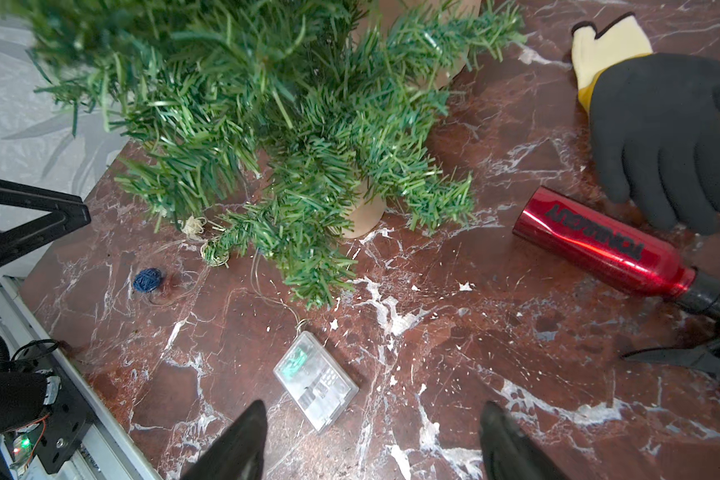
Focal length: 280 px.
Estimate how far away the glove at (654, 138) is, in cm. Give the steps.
Physical size ≈ 15.6 cm
Opposite edges: (622, 202), (696, 56)
Size in pixels = √((696 - 622)² + (202 - 56)²) = 164 px
Depth = focal length × physical size / size in pixels = 280 × 15.6 / 164 = 26.6 cm
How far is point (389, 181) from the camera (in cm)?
21.1
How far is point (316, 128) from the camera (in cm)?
20.7
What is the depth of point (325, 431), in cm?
27.3
